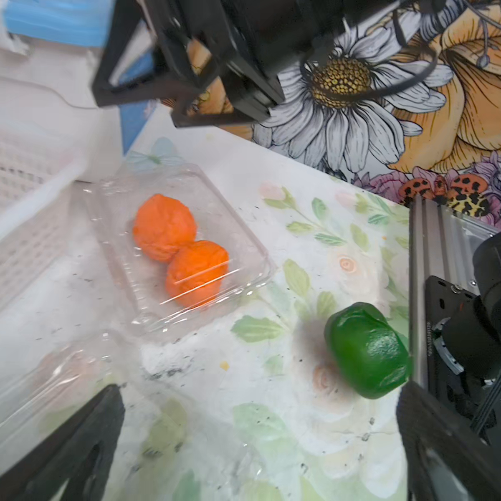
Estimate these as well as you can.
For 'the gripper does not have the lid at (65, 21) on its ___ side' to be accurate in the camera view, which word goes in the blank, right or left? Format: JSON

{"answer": "right"}

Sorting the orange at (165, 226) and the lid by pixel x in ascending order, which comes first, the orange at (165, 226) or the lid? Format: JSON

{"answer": "the lid"}

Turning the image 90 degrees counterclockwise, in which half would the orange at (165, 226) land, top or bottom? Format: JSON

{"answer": "bottom"}

